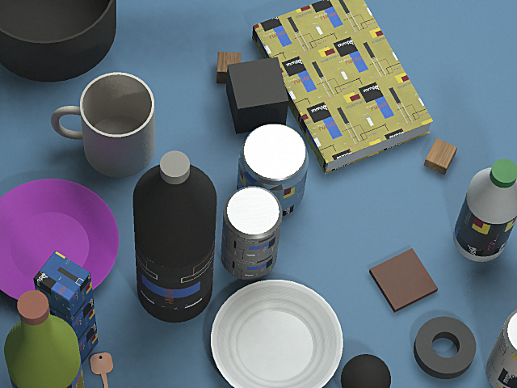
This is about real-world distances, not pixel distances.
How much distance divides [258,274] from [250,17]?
14.44 inches

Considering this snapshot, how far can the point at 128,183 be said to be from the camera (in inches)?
78.63

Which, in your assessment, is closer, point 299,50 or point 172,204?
point 172,204

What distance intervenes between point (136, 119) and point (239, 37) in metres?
0.177

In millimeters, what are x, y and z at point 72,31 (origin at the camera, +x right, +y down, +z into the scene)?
(-234, -205, 2086)

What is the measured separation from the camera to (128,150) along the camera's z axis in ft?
6.376

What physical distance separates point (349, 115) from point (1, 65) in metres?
0.438

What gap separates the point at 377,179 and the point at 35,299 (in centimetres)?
56.2

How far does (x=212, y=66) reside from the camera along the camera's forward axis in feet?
6.813

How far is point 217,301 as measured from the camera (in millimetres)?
1933

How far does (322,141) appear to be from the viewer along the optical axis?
2.002 meters

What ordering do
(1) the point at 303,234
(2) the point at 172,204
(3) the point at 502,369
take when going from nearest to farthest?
(2) the point at 172,204 → (3) the point at 502,369 → (1) the point at 303,234

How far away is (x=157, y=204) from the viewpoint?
169.4 centimetres

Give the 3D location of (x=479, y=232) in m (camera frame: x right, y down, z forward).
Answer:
(0.254, 0.044, 1.906)

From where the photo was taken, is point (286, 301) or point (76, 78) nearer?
point (286, 301)

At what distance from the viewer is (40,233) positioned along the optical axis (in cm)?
195.8

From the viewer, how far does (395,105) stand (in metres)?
2.029
